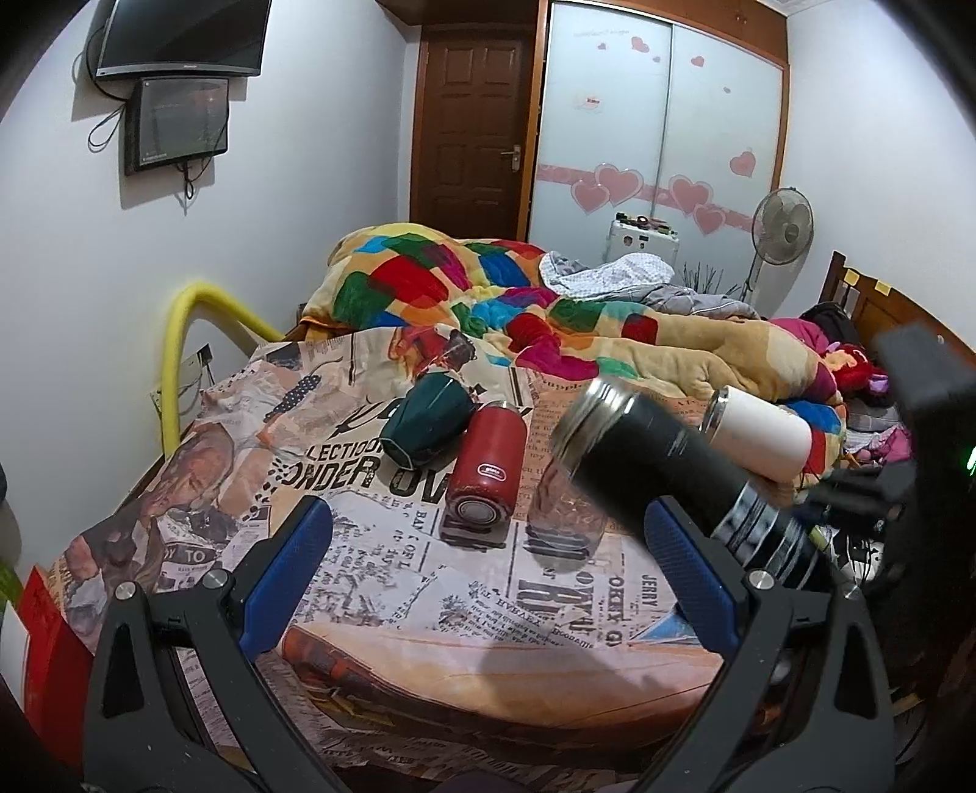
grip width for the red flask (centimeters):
6
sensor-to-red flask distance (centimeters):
29
